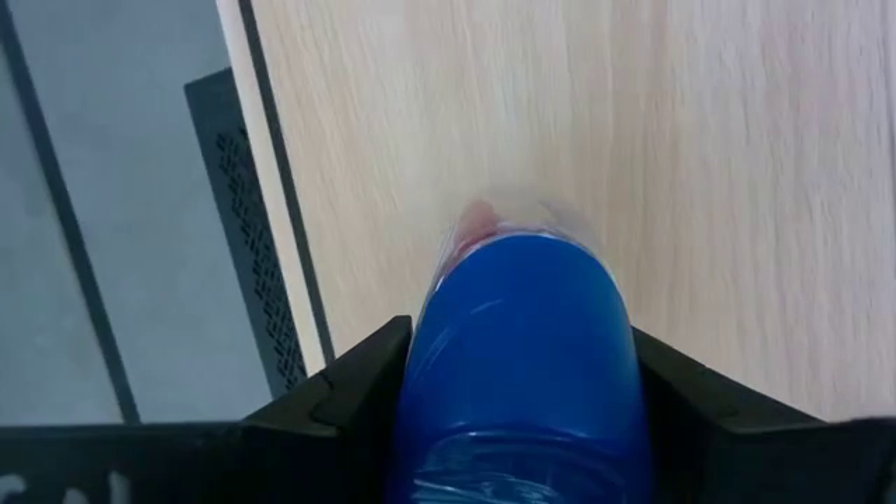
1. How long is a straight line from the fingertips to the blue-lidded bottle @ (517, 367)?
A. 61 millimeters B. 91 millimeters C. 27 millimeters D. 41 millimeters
D. 41 millimeters
